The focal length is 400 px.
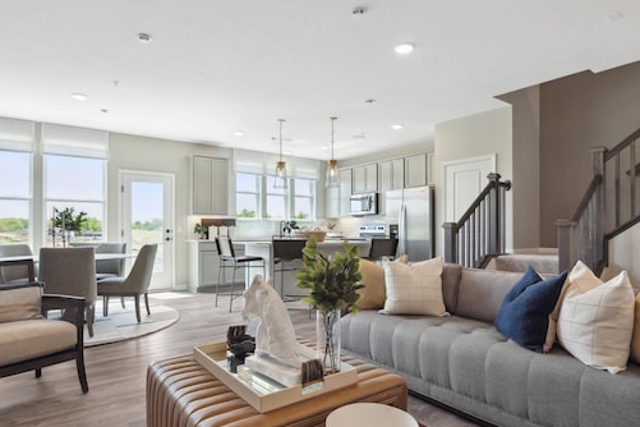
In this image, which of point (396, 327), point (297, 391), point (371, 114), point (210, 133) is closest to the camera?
point (297, 391)

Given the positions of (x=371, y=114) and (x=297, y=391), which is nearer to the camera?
(x=297, y=391)

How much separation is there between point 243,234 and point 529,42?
6045mm

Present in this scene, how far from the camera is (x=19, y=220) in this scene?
5.94 m

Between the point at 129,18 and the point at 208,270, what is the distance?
4881 millimetres

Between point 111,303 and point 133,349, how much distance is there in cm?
269

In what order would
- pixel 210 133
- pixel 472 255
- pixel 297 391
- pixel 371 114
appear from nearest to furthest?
pixel 297 391 < pixel 472 255 < pixel 371 114 < pixel 210 133

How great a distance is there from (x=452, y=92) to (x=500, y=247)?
6.68 feet

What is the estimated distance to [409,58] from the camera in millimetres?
3884

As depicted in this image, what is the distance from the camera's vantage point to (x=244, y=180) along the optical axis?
8.26 meters

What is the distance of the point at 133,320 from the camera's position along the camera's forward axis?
4784mm

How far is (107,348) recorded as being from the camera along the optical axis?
12.2 ft

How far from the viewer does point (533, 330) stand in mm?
2115

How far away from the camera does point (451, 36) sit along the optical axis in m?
3.45

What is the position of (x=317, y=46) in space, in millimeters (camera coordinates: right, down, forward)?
(-27, -1466, 3610)

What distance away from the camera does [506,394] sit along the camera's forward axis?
2.09 meters

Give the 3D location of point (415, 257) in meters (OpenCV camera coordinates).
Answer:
(1.59, 0.74, 6.71)

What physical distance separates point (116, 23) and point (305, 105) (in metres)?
2.58

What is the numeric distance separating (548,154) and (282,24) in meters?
4.67

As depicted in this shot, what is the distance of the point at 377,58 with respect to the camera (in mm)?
3868

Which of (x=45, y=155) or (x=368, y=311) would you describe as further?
(x=45, y=155)

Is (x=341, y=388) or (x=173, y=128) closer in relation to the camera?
(x=341, y=388)

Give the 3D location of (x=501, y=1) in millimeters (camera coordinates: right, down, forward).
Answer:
(1278, -1490, 2931)
